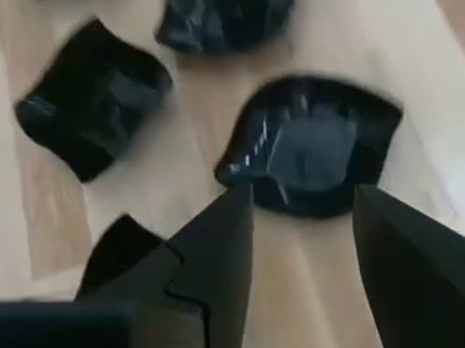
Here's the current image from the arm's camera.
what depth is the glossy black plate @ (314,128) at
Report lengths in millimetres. approximately 276 millimetres
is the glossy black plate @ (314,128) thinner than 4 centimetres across no
